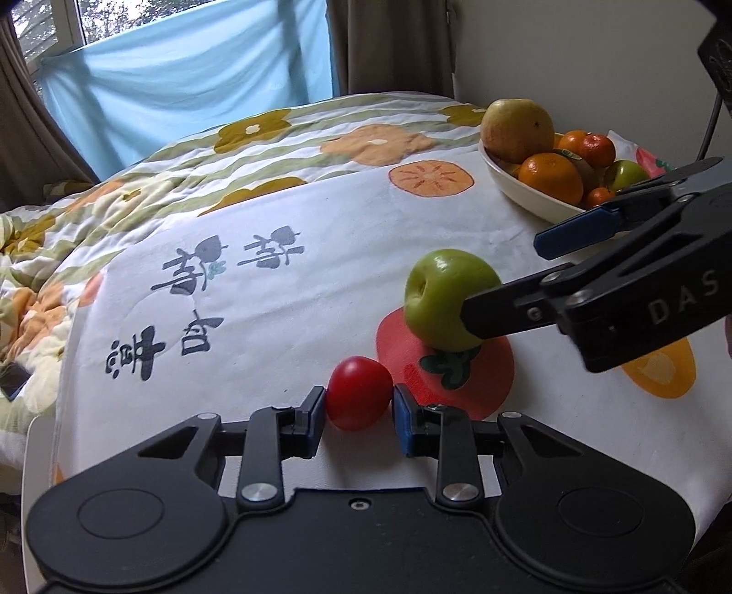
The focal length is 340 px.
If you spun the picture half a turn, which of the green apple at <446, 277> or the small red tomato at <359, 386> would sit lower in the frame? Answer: the green apple
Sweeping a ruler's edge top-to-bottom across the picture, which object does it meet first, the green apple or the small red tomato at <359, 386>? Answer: the green apple
